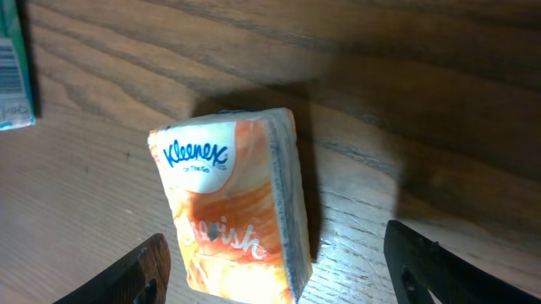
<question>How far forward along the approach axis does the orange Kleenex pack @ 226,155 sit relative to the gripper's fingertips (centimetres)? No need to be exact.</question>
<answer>1 cm</answer>
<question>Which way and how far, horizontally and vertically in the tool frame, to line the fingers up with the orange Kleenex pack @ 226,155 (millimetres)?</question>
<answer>left 14 mm, then up 32 mm</answer>
